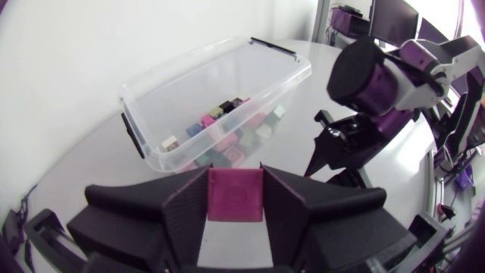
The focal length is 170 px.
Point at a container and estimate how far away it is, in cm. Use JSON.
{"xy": [243, 68], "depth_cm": 38.1}
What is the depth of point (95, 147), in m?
0.358
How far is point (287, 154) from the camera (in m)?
0.345
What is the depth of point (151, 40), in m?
0.433
